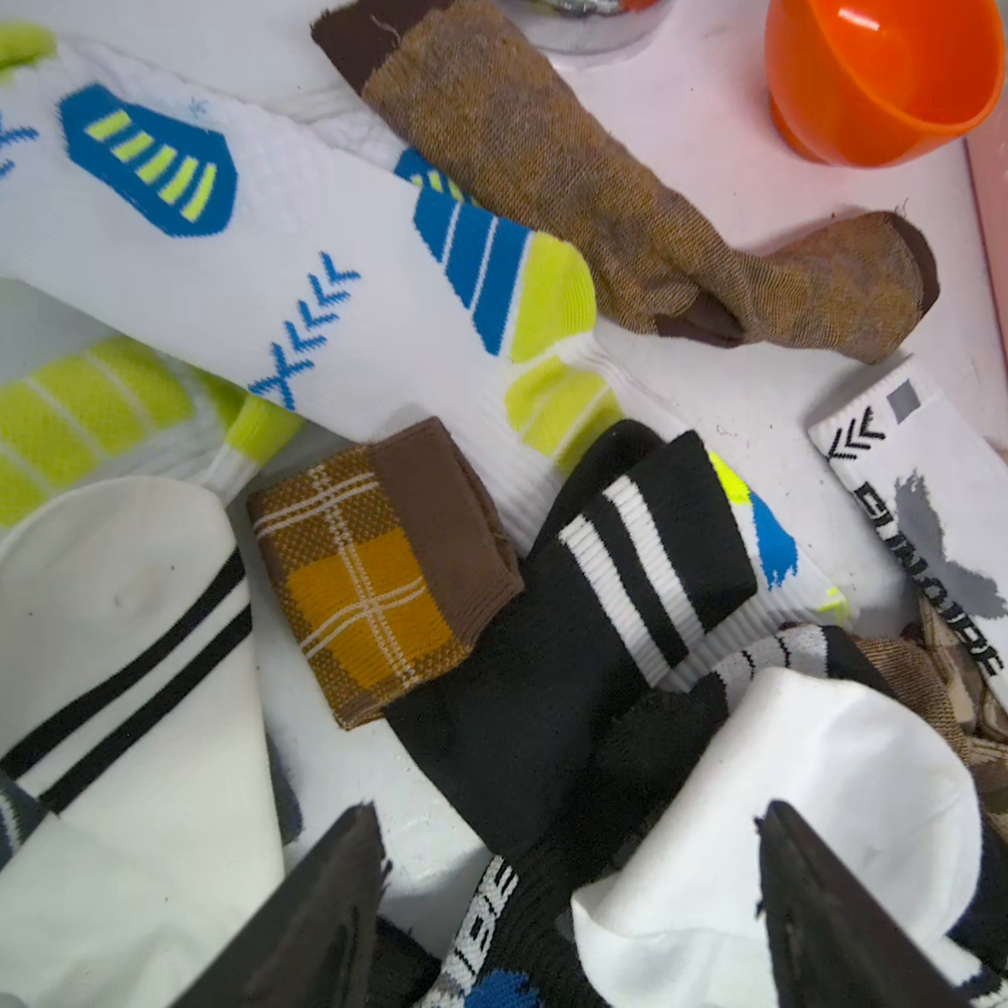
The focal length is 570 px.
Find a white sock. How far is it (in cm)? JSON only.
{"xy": [390, 309], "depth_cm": 18.6}
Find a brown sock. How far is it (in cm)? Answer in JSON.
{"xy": [440, 65], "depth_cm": 18.8}
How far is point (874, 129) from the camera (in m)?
0.23
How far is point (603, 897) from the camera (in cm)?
16.4
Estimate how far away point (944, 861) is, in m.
0.16
